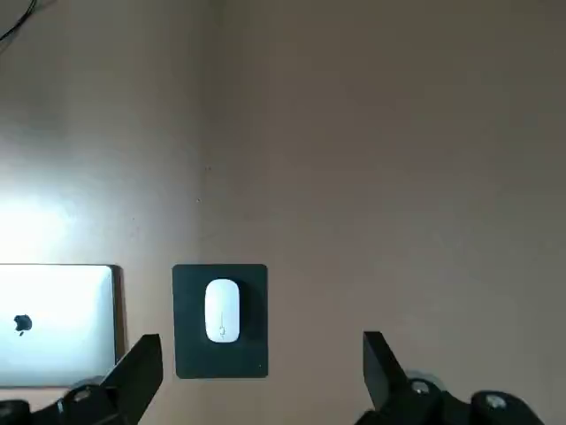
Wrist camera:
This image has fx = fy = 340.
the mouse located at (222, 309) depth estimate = 56 centimetres
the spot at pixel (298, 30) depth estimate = 55 centimetres
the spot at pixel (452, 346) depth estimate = 60 centimetres
